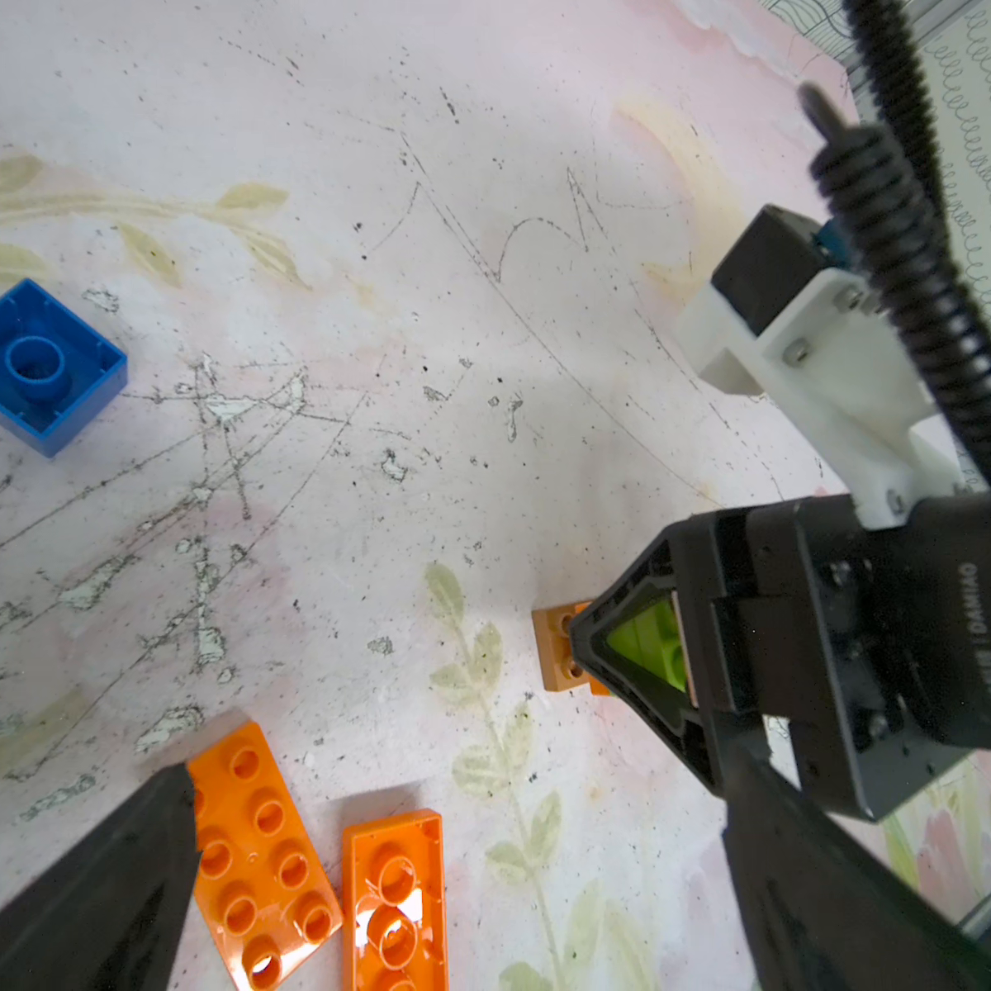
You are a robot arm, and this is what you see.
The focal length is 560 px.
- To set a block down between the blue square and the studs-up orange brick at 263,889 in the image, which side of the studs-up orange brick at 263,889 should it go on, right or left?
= left
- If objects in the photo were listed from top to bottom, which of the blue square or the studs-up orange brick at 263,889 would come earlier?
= the blue square
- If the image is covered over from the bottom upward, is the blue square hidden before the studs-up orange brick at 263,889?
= no
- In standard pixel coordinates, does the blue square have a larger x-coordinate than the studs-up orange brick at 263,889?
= no
